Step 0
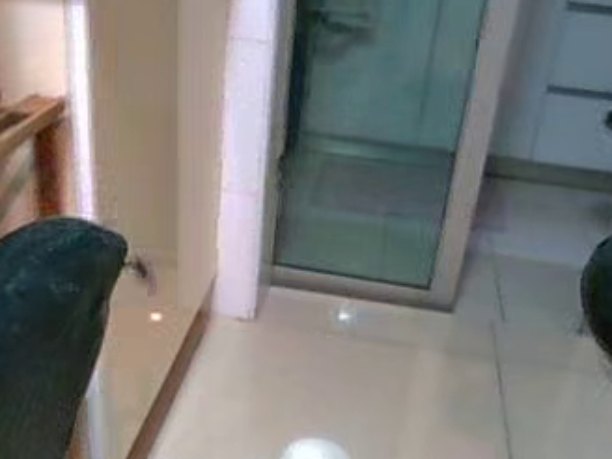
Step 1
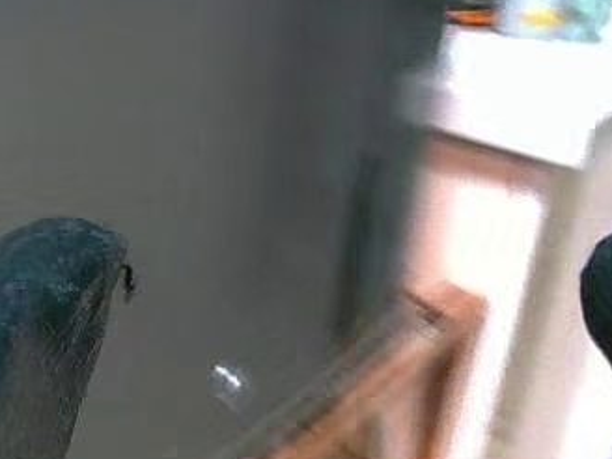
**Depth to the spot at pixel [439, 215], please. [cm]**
62.6

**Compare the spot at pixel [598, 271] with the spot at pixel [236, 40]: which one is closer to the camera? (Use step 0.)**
spot at pixel [598, 271]

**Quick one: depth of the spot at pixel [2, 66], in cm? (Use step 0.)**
68.8

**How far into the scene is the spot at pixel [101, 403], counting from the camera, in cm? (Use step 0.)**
89.7

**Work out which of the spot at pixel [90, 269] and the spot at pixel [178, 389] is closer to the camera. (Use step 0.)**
spot at pixel [90, 269]

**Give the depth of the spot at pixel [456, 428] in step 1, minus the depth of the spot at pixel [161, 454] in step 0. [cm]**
-42.8

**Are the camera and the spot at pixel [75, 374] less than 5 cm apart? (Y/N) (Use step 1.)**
N

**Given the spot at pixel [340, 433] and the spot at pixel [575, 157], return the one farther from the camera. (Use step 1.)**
spot at pixel [575, 157]

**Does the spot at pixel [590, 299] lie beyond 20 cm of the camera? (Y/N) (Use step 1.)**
N

